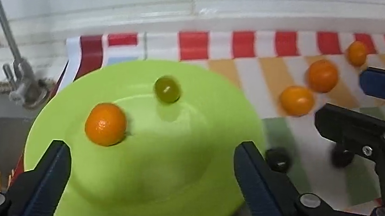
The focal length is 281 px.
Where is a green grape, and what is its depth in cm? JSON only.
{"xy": [167, 89], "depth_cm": 28.6}
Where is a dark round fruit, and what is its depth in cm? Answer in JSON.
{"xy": [280, 159], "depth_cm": 20.4}
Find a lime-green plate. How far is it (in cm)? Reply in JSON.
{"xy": [156, 187], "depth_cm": 21.9}
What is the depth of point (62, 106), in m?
0.289
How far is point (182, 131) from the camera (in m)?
0.266
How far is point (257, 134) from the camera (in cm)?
23.4
